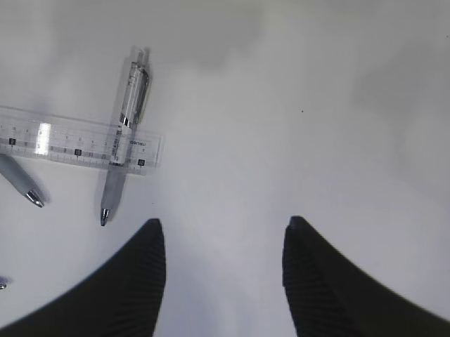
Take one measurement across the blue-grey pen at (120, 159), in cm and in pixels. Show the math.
Real span ≈ 14.8 cm
Edges: (106, 222), (145, 50)
Span in the image = √((145 − 106)² + (222 − 50)²) = 176 px
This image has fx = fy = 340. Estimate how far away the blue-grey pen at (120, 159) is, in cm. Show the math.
Depth = focal length × real span / span in the image = 340 × 14.8 / 176 = 28.6 cm
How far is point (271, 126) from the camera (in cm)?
30.5
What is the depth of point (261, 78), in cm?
30.0
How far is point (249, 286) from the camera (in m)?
0.32
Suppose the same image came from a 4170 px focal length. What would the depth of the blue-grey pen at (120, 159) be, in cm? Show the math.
Depth = focal length × real span / span in the image = 4170 × 14.8 / 176 = 350.7 cm
